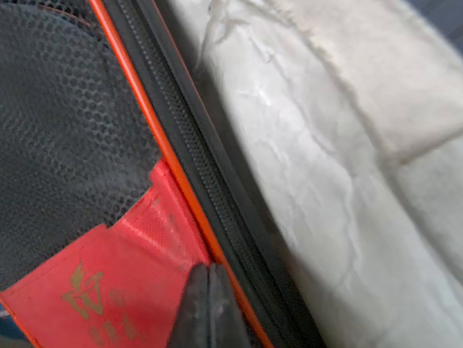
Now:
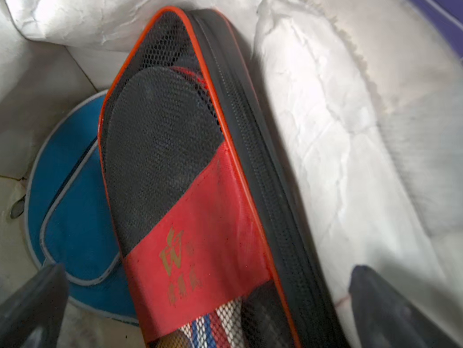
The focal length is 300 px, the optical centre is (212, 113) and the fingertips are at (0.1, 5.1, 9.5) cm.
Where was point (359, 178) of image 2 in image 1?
[371, 226]
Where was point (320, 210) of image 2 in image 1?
[328, 258]
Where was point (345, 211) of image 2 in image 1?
[362, 263]
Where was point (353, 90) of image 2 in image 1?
[344, 122]
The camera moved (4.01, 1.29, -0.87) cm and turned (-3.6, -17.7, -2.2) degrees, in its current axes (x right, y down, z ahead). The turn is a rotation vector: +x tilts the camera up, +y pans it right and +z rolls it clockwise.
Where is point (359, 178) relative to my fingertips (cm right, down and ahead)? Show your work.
In image 1: (371, 226)
Lens distortion: small
With the camera's turn undone = (371, 226) rotated by (3.6, 17.7, 2.2) degrees = (506, 240)
Disparity in x = 506 − 359 = 147 px
Pixels from centre = 506 − 212 = 294 px
Depth = (focal length × move right − pixels from centre × move ahead) / disparity = (300 × 4.01 − 294 × (-0.87)) / 147 = (1203 − (-255.78)) / 147 = 1458.78 / 147 = 9.9 cm
Right of the camera ≈ 4.9 cm
Down from the camera ≈ 2.0 cm
Offset = (right, down, depth) − fingertips = (4.9, 2.0, 9.9) − (0.1, 5.1, 9.5) = (4.8, -3.1, 0.4) cm
Between the fingers? no
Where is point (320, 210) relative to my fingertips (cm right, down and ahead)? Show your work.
In image 1: (328, 258)
Lens distortion: small
With the camera's turn undone = (328, 258) rotated by (3.6, 17.7, 2.2) degrees = (440, 267)
Disparity in x = 440 − 320 = 120 px
Pixels from centre = 440 − 212 = 228 px
Depth = (focal length × move right − pixels from centre × move ahead) / disparity = (300 × 4.01 − 228 × (-0.87)) / 120 = (1203 − (-198.36)) / 120 = 1401.36 / 120 = 11.7 cm
Right of the camera ≈ 4.2 cm
Down from the camera ≈ 3.5 cm
Offset = (right, down, depth) − fingertips = (4.2, 3.5, 11.7) − (0.1, 5.1, 9.5) = (4.1, -1.6, 2.2) cm
Between the fingers? no
